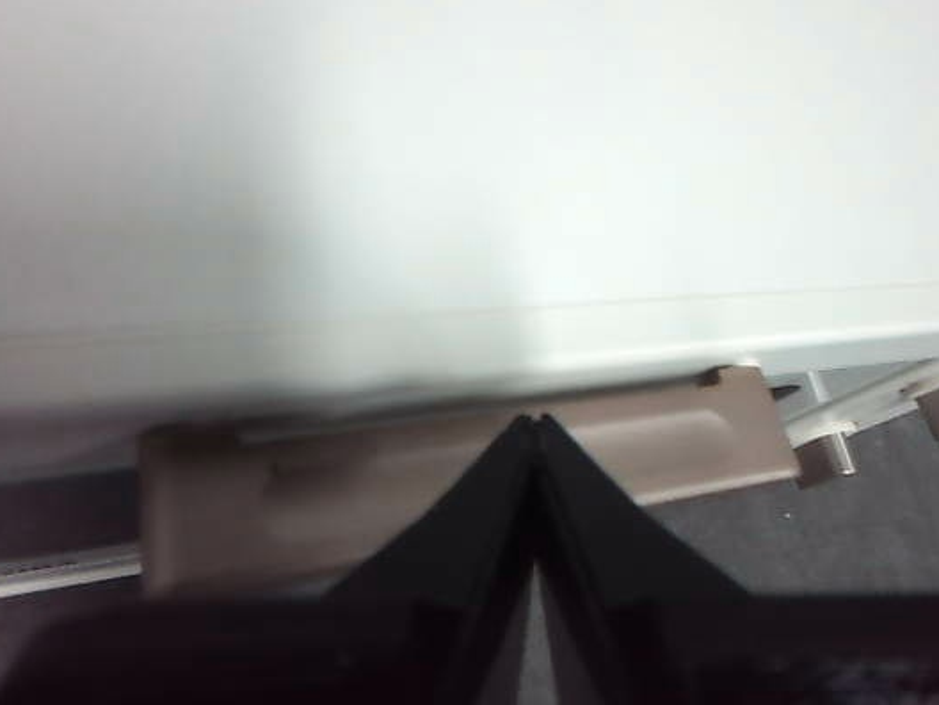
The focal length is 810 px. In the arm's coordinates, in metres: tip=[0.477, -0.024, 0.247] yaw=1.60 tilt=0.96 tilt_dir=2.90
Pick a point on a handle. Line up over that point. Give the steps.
Handle: pixel (363, 490)
Spot straight below the gripper: (488, 517)
Gap right in the picture ≈ -0.021 m
Gap up in the picture ≈ 0.006 m
Picture right, in the arm's axes = (cos(yaw), sin(yaw)) = (cos(1.60), sin(1.60)) = (-0.029, 1.000)
Picture up, in the arm's axes = (-sin(yaw), cos(yaw)) = (-1.000, -0.029)
Move = gap right × picture right + gap up × picture up = -0.021 × (-0.029, 1.000) + 0.006 × (-1.000, -0.029) = (-0.005, -0.021) m
New position = tip + move = (0.477, -0.024) + (-0.005, -0.021) = (0.472, -0.045) m
Length of the move = √((-0.005)² + (-0.021)²) = 0.022 m
Lined up before the move (within 0.02 m)? 0.022 ≥ 0.02, so no
